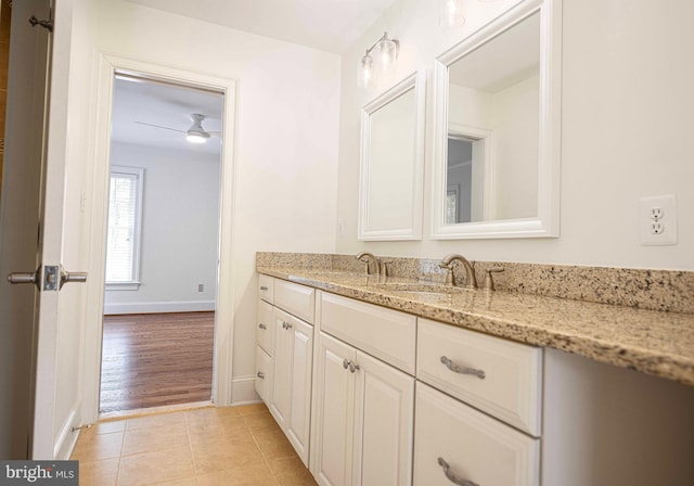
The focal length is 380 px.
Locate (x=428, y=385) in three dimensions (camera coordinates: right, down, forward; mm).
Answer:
(194, 338, 911)

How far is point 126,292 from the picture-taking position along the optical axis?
529cm

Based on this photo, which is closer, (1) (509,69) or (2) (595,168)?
(2) (595,168)

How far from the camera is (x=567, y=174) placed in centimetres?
118

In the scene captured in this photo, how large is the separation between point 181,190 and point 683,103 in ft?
18.7

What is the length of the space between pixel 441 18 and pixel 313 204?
1.41 m

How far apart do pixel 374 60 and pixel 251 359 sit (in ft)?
6.45

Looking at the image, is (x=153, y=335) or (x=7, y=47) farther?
(x=153, y=335)

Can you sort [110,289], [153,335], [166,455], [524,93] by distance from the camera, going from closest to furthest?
[524,93] → [166,455] → [153,335] → [110,289]

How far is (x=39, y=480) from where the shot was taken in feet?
3.29

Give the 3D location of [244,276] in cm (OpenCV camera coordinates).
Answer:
(-65, 21, 246)

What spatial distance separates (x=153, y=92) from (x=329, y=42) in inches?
73.9

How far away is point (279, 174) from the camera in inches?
101

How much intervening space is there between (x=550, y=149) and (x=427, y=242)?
28.3 inches

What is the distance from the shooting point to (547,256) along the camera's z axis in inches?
48.7

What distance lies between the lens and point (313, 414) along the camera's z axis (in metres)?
1.50

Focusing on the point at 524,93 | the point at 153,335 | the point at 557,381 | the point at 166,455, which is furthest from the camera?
the point at 153,335

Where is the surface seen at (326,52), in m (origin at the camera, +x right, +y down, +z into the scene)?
(-0.14, -1.34, 2.72)

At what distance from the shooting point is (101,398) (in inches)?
95.7

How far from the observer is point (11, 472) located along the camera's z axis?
0.97 m

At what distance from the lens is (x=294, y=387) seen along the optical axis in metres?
1.71

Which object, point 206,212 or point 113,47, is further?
point 206,212

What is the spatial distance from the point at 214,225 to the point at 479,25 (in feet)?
16.6
